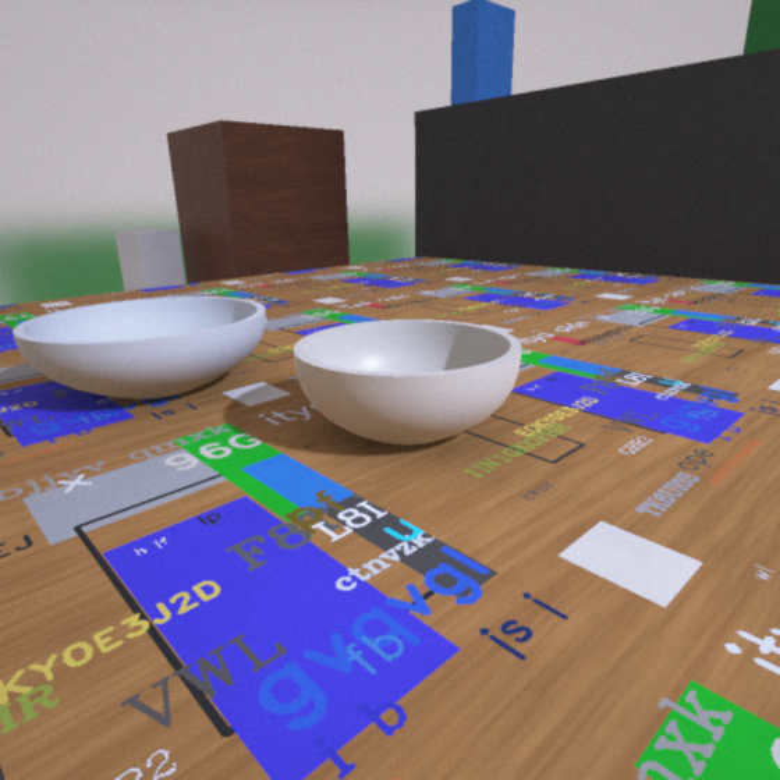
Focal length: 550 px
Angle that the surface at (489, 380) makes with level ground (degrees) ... 86
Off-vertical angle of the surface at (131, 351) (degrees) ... 6
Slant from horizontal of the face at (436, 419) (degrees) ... 63
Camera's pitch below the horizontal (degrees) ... 19
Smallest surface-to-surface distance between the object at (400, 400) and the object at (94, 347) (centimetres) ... 4.7
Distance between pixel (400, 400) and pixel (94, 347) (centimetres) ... 15.8
